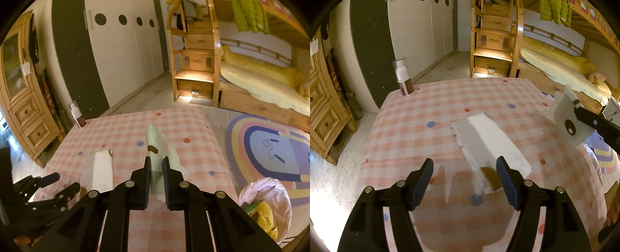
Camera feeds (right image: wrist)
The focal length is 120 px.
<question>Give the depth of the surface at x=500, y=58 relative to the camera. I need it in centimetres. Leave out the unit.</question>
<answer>100.6</answer>
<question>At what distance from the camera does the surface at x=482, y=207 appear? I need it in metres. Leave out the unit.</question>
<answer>0.114</answer>
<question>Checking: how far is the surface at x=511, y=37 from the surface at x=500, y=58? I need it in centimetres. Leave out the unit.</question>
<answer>43.0</answer>
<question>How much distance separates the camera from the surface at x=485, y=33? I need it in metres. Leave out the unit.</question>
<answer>1.064</answer>
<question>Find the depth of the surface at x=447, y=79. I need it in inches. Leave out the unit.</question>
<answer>48.3</answer>
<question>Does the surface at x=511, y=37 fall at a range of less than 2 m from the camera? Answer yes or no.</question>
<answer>Yes</answer>
